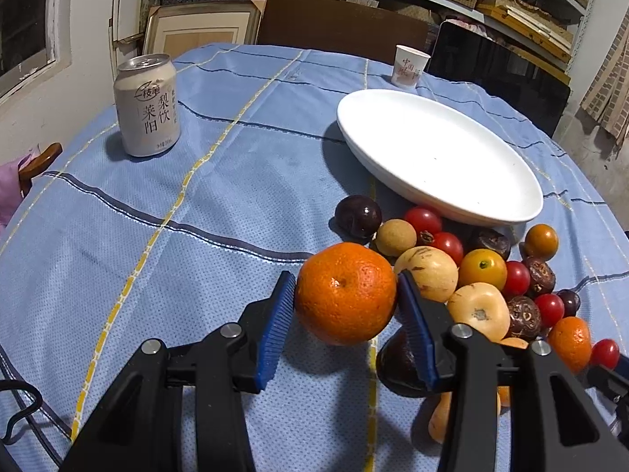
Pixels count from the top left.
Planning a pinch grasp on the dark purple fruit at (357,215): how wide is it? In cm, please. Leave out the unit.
3.3
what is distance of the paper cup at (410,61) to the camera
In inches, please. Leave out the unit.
18.9
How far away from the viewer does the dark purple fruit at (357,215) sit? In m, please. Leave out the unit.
0.190
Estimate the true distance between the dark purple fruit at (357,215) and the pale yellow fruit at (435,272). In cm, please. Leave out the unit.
6.7
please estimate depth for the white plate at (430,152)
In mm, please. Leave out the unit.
312
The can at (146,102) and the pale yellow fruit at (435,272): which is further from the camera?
can
